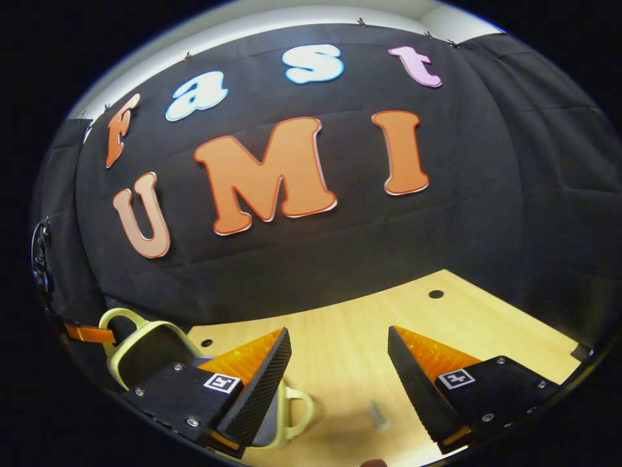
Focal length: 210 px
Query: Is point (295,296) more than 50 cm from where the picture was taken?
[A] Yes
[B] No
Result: A
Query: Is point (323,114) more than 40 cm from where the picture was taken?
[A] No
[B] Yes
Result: B
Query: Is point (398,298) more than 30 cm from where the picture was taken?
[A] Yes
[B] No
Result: A
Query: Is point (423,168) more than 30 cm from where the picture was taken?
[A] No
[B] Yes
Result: B
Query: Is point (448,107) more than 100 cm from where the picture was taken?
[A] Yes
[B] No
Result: B
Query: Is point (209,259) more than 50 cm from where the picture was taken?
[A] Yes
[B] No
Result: A
